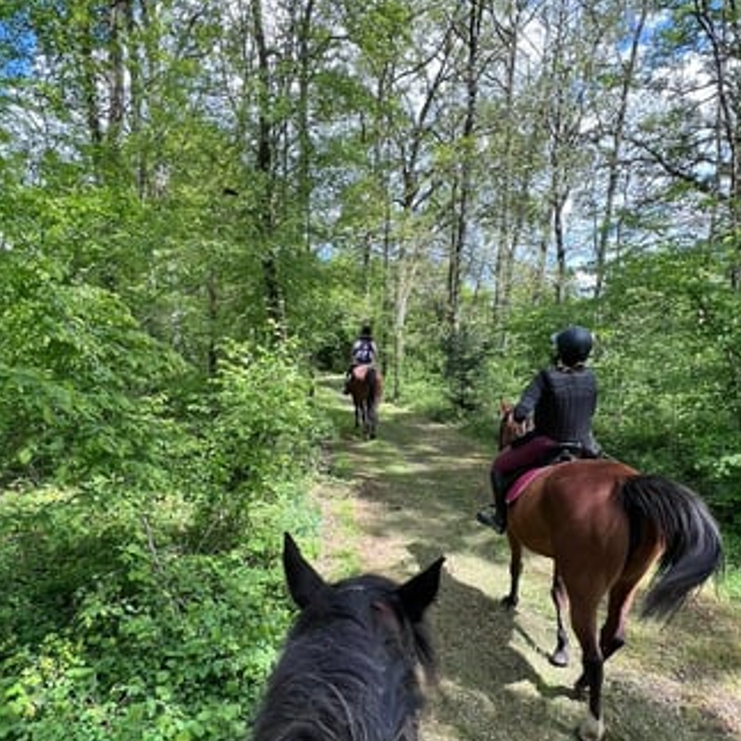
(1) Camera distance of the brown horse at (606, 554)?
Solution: 3.31 metres
